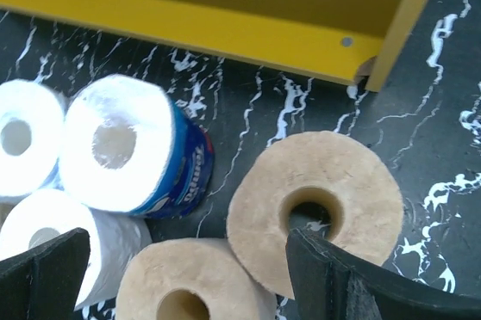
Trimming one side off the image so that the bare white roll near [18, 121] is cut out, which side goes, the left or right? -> Left
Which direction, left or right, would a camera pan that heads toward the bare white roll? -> Left
